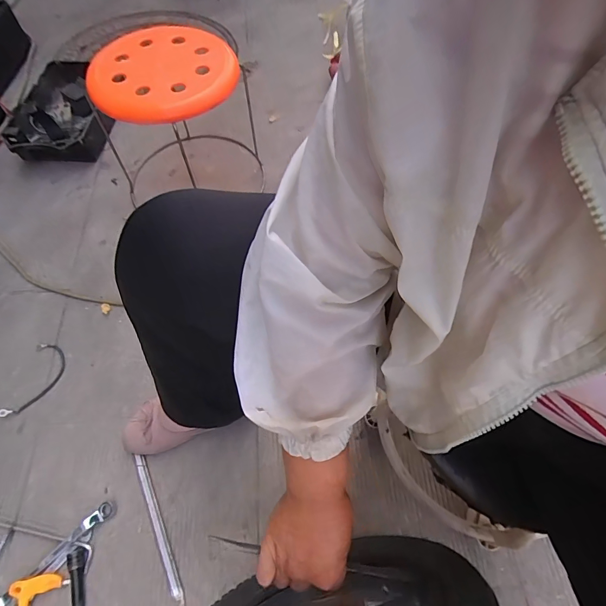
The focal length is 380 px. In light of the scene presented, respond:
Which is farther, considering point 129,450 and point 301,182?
point 129,450

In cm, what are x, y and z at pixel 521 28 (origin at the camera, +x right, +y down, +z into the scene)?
(7.9, -9.9, 13.5)

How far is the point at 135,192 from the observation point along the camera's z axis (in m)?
0.936

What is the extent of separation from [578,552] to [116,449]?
69.1 centimetres

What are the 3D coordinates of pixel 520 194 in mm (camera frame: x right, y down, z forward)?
(103, -51, 178)

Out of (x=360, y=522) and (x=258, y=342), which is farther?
(x=360, y=522)

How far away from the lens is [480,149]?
0.166 metres

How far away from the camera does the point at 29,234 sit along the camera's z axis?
913 millimetres

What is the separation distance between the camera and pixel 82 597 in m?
0.572

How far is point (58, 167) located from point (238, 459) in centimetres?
89.9

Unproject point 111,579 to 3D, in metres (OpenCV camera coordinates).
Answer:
(-0.298, 0.432, 0.588)

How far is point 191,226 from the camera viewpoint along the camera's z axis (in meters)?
0.353

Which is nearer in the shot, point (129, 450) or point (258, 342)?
point (258, 342)

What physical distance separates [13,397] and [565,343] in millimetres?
877

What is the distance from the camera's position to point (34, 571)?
585 millimetres

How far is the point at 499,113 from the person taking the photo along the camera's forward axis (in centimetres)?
15.5

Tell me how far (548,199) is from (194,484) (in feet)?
2.139

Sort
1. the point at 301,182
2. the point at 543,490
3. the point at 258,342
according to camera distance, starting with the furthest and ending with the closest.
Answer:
the point at 543,490, the point at 258,342, the point at 301,182

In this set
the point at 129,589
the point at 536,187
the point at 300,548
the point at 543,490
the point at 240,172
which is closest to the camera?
the point at 536,187

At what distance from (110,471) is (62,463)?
9.1 cm

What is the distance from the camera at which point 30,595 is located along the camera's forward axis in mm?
566

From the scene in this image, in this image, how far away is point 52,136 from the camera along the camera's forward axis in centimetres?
101.7

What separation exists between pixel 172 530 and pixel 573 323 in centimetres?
66.0
